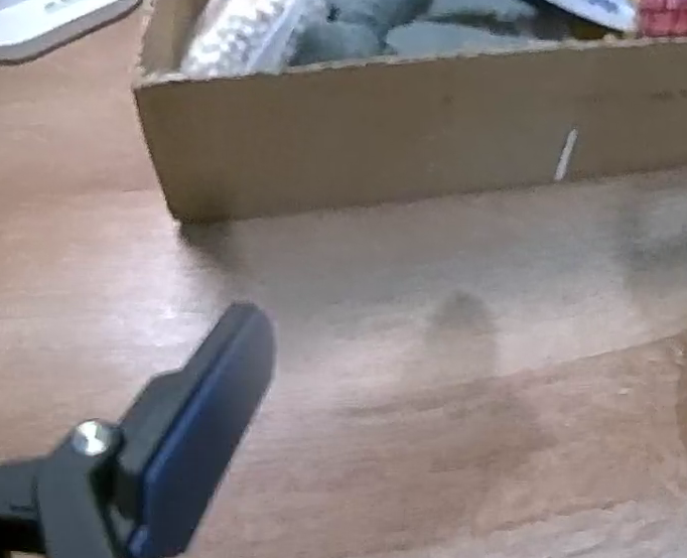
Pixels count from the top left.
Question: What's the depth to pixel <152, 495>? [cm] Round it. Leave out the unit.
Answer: 8

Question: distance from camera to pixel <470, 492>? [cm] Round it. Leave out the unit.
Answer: 17

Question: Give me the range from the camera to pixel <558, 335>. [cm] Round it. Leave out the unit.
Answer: 19

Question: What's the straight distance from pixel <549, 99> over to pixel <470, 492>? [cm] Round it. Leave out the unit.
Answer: 12

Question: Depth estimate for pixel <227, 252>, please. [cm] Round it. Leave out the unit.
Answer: 22

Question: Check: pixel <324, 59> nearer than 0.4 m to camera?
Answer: yep

